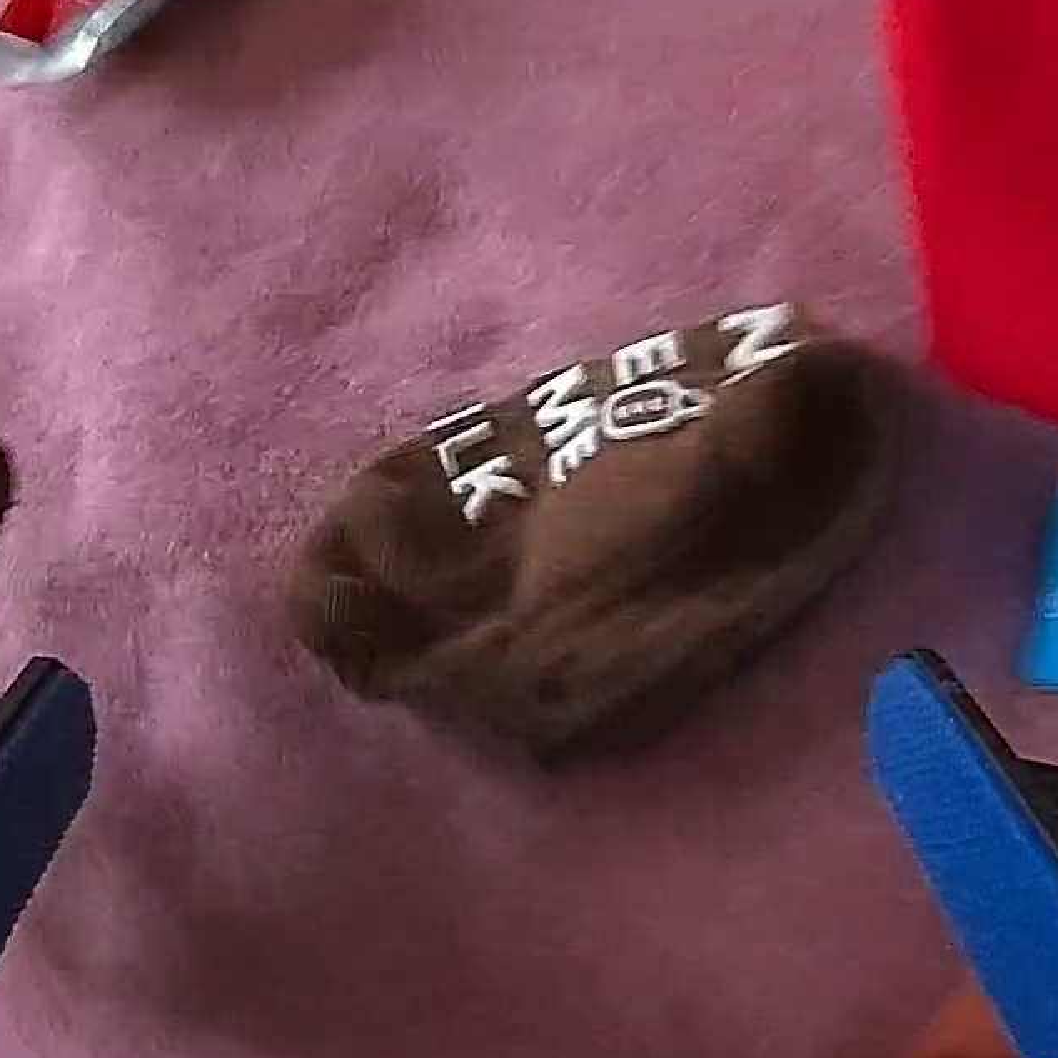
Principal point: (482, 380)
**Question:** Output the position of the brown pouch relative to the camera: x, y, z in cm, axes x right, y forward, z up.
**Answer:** [1.8, 14.9, -2.4]

